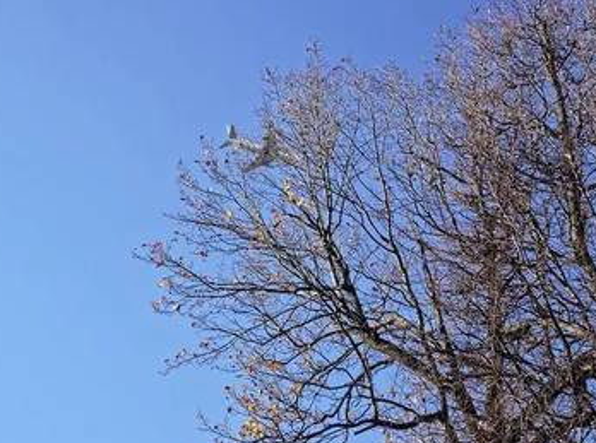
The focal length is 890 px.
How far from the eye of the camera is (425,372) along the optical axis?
8514mm

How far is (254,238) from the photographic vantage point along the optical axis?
9.91 metres

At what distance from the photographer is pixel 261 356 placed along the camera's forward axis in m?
9.43

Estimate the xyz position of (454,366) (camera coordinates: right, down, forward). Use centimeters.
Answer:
(137, 127, 800)

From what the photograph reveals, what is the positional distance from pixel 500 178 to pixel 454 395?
218 cm

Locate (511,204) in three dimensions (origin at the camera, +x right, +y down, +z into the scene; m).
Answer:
(1.55, -0.13, 6.58)

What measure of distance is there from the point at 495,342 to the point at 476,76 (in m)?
4.38

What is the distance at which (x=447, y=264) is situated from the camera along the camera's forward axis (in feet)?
26.5

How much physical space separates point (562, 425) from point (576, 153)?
9.96ft

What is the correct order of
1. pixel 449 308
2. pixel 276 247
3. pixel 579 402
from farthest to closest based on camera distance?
1. pixel 276 247
2. pixel 449 308
3. pixel 579 402

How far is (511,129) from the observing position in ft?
27.7

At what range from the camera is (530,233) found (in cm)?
692

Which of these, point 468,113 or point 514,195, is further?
point 468,113

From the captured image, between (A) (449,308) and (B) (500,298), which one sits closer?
(B) (500,298)

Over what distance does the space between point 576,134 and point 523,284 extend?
241cm

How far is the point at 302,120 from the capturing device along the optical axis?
393 inches

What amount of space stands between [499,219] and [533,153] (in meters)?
1.97

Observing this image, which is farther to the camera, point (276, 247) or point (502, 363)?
point (276, 247)

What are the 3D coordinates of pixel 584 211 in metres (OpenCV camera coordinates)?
(2.54, -0.10, 8.04)

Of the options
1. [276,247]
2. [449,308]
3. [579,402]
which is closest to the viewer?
[579,402]

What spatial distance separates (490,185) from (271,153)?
419cm

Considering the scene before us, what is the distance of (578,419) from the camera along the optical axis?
19.4 feet

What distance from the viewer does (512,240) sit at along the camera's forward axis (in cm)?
667
